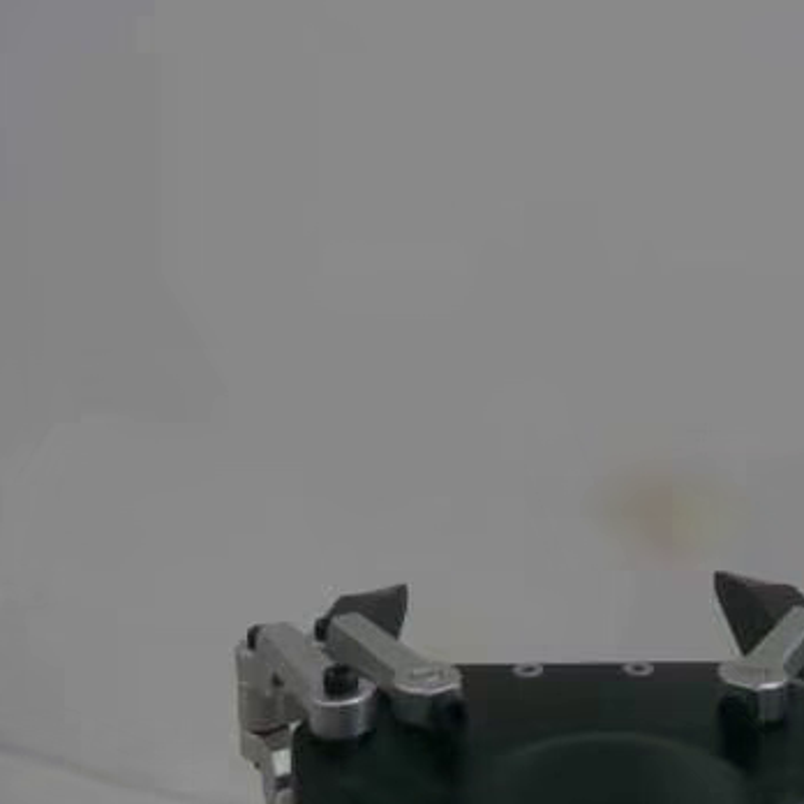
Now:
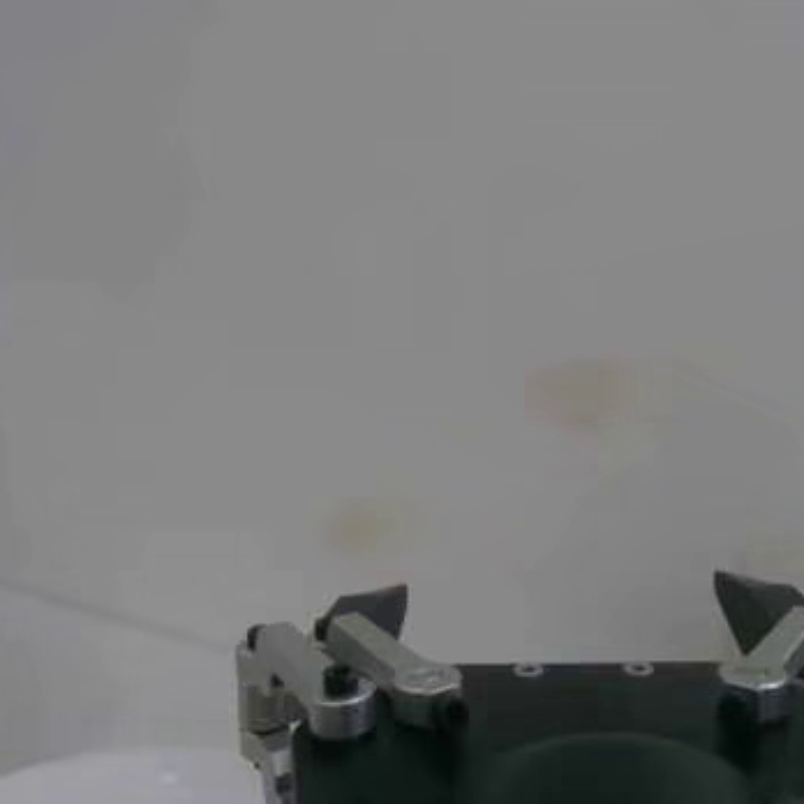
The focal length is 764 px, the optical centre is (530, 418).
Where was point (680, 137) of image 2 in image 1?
[742, 228]
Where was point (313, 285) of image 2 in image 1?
[359, 413]
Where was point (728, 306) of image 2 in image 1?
out of view
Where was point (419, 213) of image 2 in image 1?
[468, 330]
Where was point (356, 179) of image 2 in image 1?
[401, 299]
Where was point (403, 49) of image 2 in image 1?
[443, 163]
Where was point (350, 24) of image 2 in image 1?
[387, 143]
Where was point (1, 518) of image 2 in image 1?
[39, 684]
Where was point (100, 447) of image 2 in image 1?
[142, 600]
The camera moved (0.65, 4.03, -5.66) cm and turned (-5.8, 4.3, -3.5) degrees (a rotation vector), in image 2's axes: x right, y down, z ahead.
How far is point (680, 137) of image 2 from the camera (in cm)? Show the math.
Same point in image 1: (742, 228)
Lens distortion: small
With the camera's turn undone = (742, 228) rotated by (5.8, -4.3, 3.5) degrees = (700, 160)
Disparity in y = 160 - 137 = 23 px
Pixels from centre = 160 - 418 = -258 px
Depth = (focal length * move down - pixels from centre * move ahead) / disparity = (764 * 4.03 - (-258) * (-5.66)) / 23 = (3078.92 - 1460.28) / 23 = 1618.64 / 23 = 70.4 cm
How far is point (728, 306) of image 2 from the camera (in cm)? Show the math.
Same point in image 1: out of view, so can't triangulate
Depth by eye ≈ 72.8 cm
